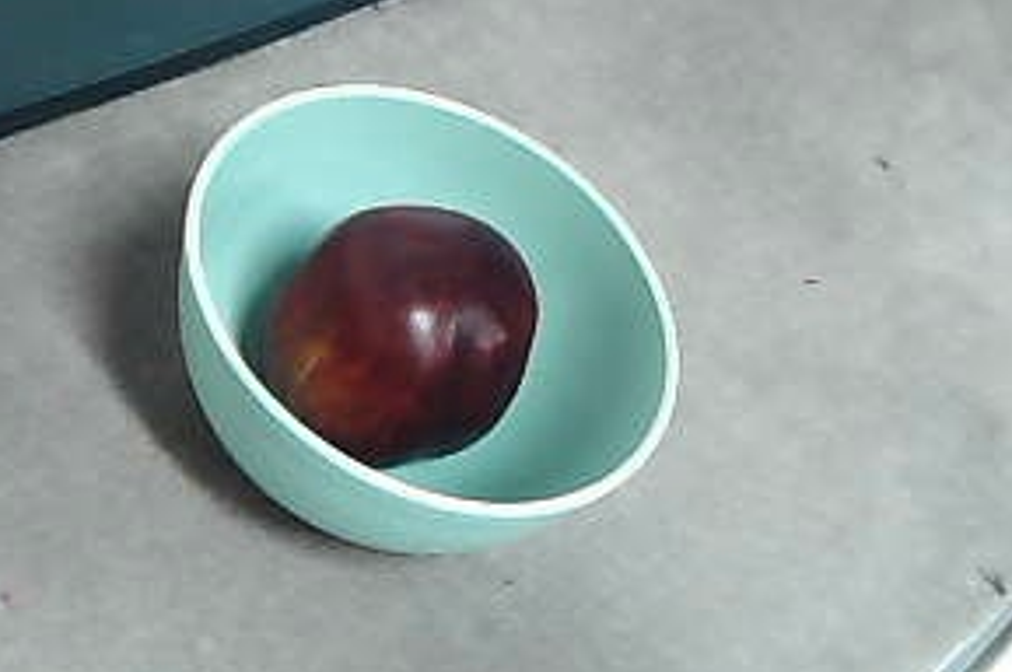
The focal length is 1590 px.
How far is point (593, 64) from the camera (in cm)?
51.1
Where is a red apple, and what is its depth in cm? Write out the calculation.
Location: (407, 320)
Opposite edges: (306, 264), (510, 400)
Apparent size = sqrt((510 - 306)^2 + (400 - 264)^2) = 245 px
Physical size ≈ 5.6 cm
Distance = focal length * physical size / apparent size = 1590 * 5.6 / 245 = 36.3 cm
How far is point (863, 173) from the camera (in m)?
0.53
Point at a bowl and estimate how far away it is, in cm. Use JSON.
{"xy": [320, 155], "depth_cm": 39.3}
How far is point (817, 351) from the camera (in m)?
0.48
